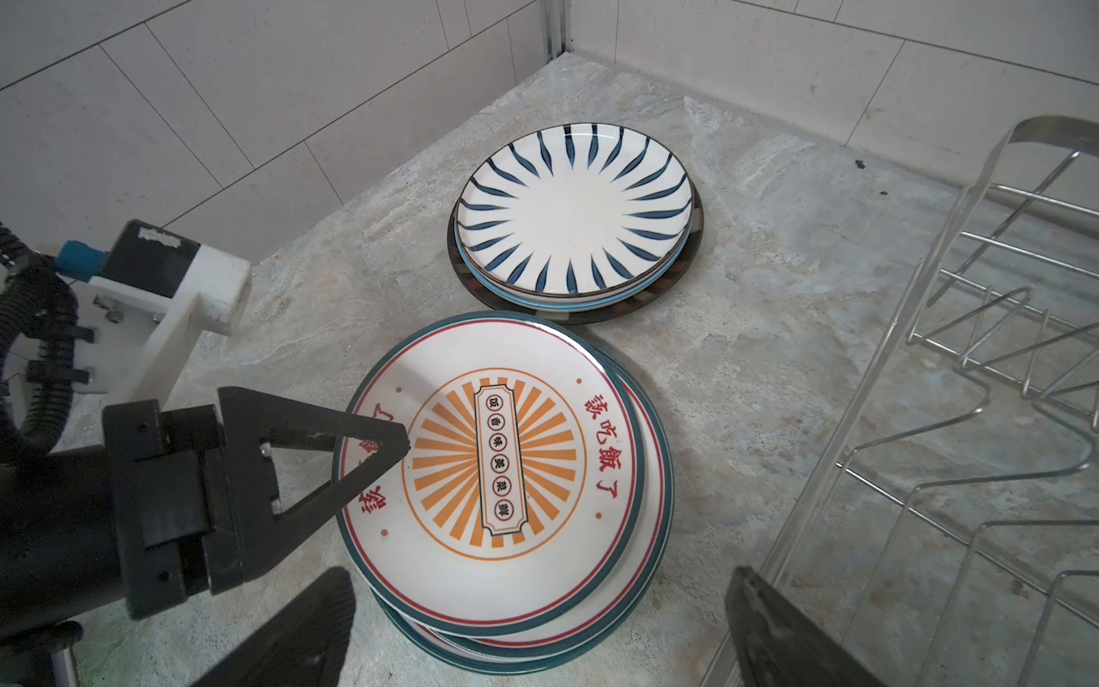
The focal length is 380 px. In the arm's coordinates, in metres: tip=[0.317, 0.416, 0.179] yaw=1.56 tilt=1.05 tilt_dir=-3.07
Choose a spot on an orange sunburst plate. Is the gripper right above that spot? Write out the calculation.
Orange sunburst plate: pixel (494, 470)
Going straight down, the gripper lands at: (557, 614)
Error right in the picture ≈ -0.035 m
Error up in the picture ≈ 0.070 m
Picture right, in the arm's axes = (cos(yaw), sin(yaw)) = (cos(1.56), sin(1.56)) = (0.011, 1.000)
Picture up, in the arm's axes = (-sin(yaw), cos(yaw)) = (-1.000, 0.011)
Move = error right · picture right + error up · picture up = -0.035 · (0.011, 1.000) + 0.070 · (-1.000, 0.011) = (-0.070, -0.034) m
Target = tip + move = (0.317, 0.416) + (-0.070, -0.034) = (0.247, 0.382) m
Length of the move = √((-0.070)² + (-0.034)²) = 0.078 m
Lined up (within 0.02 m)? 0.078 ≥ 0.02, so no
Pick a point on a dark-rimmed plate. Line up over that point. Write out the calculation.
Dark-rimmed plate: pixel (671, 291)
Going straight down, the gripper lands at: (557, 614)
Error right in the picture ≈ 0.106 m
Error up in the picture ≈ 0.217 m
Picture right, in the arm's axes = (cos(yaw), sin(yaw)) = (cos(1.56), sin(1.56)) = (0.011, 1.000)
Picture up, in the arm's axes = (-sin(yaw), cos(yaw)) = (-1.000, 0.011)
Move = error right · picture right + error up · picture up = 0.106 · (0.011, 1.000) + 0.217 · (-1.000, 0.011) = (-0.216, 0.108) m
Target = tip + move = (0.317, 0.416) + (-0.216, 0.108) = (0.101, 0.524) m
Length of the move = √((-0.216)² + 0.108²) = 0.241 m
Lined up before the move (within 0.02 m)? 0.241 ≥ 0.02, so no
